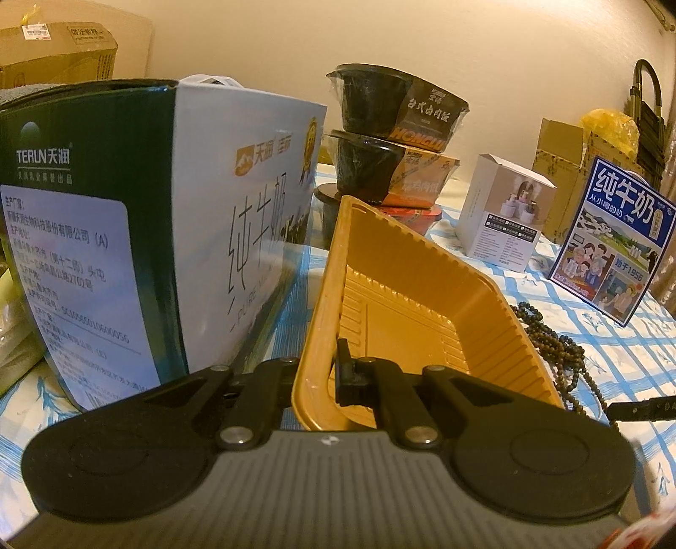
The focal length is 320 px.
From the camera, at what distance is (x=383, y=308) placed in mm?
307

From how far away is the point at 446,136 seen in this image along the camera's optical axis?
398mm

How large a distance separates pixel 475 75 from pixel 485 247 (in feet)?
3.269

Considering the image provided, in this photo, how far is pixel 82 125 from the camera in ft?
0.212

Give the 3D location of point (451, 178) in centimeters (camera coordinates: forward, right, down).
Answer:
(126.4, 53.9, -39.2)

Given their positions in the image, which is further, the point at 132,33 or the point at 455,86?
the point at 455,86

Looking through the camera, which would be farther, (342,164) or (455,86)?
(455,86)

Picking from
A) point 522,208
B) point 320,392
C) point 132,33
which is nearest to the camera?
point 320,392

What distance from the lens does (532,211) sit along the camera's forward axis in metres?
0.486

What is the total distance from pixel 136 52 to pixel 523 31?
1.672m

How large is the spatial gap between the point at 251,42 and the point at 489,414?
1357mm

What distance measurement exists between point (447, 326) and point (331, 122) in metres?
1.079

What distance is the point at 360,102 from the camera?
13.80 inches

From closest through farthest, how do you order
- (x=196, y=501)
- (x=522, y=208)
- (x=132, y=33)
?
1. (x=196, y=501)
2. (x=522, y=208)
3. (x=132, y=33)

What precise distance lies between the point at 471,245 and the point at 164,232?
560mm

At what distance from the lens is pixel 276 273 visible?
23.9 centimetres

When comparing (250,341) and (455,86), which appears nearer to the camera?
(250,341)

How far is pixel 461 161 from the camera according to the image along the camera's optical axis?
125.6 cm

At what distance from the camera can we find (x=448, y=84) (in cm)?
108.8

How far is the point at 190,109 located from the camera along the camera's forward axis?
2.75 inches

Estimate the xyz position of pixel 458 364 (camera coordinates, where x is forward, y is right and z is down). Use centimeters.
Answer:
(28.7, 13.0, 9.7)

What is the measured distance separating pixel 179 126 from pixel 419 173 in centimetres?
38.4

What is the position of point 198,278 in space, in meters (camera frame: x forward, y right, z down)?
(0.104, -0.045, 0.004)
